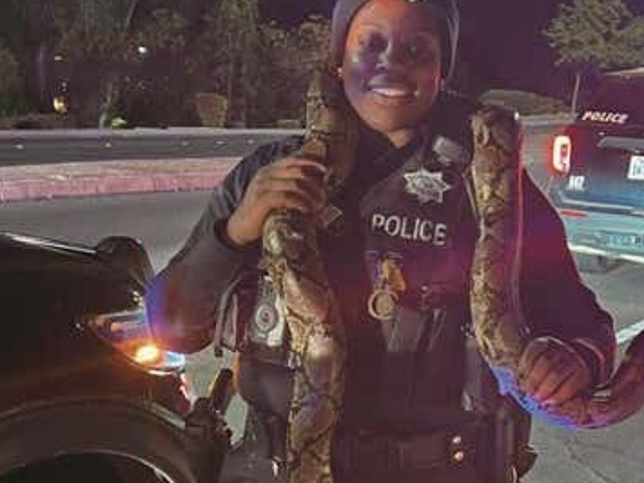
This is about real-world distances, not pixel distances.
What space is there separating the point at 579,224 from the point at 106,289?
643 centimetres

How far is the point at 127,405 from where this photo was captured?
288cm

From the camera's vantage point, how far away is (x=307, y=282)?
6.20ft

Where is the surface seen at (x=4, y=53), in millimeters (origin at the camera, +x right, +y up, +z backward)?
(-10159, 6020, -39865)

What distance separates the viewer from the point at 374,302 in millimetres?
1946

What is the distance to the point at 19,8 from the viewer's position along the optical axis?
39.1 meters

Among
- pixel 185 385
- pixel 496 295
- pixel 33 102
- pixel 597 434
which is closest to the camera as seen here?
pixel 496 295

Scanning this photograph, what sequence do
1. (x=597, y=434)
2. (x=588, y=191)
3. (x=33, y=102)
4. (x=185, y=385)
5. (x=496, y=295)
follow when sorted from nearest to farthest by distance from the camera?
(x=496, y=295)
(x=185, y=385)
(x=597, y=434)
(x=588, y=191)
(x=33, y=102)

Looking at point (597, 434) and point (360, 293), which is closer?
point (360, 293)

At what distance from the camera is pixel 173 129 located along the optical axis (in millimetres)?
38471

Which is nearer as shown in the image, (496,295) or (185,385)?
(496,295)

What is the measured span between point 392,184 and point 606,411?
0.53m

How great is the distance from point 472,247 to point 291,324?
0.33 meters

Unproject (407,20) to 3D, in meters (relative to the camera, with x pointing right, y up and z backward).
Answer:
(0.14, 0.36, -2.01)

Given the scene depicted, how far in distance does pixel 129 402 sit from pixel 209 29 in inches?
1588

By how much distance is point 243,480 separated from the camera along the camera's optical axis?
82.7 inches

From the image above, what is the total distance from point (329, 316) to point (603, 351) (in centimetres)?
50

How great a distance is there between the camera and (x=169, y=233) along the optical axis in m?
11.4

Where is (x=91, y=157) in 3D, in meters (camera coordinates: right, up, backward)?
(-4.19, 1.54, -22.57)

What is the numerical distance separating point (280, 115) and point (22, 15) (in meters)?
9.38

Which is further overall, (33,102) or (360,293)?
(33,102)

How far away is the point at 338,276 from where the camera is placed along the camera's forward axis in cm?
198

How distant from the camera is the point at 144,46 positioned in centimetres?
4134
